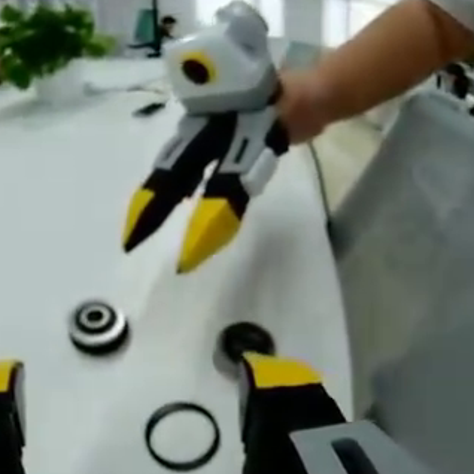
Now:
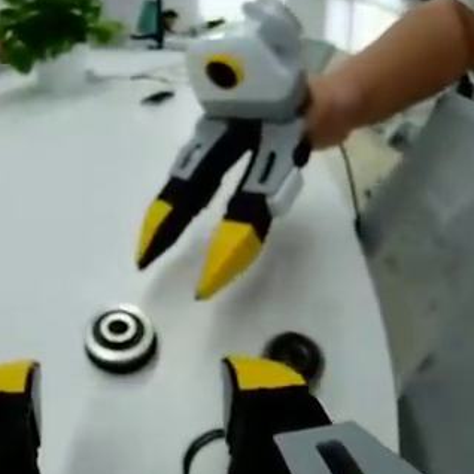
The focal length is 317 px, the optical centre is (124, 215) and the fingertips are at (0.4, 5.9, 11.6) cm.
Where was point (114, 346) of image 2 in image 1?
[92, 331]
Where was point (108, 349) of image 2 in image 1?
[87, 334]
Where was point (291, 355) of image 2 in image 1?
[244, 342]
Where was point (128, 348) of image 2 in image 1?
[105, 332]
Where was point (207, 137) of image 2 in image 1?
[189, 132]
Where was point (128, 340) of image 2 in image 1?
[105, 326]
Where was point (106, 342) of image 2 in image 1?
[86, 328]
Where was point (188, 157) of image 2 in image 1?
[171, 150]
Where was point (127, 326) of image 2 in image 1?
[103, 315]
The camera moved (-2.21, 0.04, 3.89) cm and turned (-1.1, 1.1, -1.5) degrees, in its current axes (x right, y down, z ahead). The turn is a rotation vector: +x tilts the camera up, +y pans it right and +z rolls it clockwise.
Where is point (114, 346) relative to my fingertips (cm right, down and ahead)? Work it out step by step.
Match in image 1: (92, 331)
Lens distortion: small
With the camera's turn undone = (92, 331) rotated by (1.1, -1.1, 1.5) degrees = (83, 323)
Disparity in x = 83 - 114 = -31 px
Pixels from centre = 83 - 124 = -41 px
Depth = (focal length * move right - pixels from centre * move ahead) / disparity = (317 * (-2.21) - (-41) * 3.89) / (-31) = (-700.57 - (-159.49)) / (-31) = -541.08 / (-31) = 17.5 cm
Right of the camera ~ -0.6 cm
Down from the camera ~ 7.7 cm
Offset = (right, down, depth) - fingertips = (-0.6, 7.7, 17.5) - (0.4, 5.9, 11.6) = (-1.0, 1.8, 5.9) cm
Is that point where the fingertips would close? no
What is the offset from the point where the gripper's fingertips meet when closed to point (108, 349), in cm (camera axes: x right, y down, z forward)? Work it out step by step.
Match in image 1: (87, 334)
Lens distortion: small
With the camera's turn undone = (87, 334) rotated by (1.1, -1.1, 1.5) degrees = (78, 326)
Disparity in x = 78 - 108 = -30 px
Pixels from centre = 78 - 124 = -46 px
Depth = (focal length * move right - pixels from centre * move ahead) / disparity = (317 * (-2.21) - (-46) * 3.89) / (-30) = (-700.57 - (-178.94)) / (-30) = -521.63 / (-30) = 17.4 cm
Right of the camera ~ -1.0 cm
Down from the camera ~ 7.9 cm
Offset = (right, down, depth) - fingertips = (-1.0, 7.9, 17.4) - (0.4, 5.9, 11.6) = (-1.4, 2.0, 5.8) cm
Is that point where the fingertips would close? no
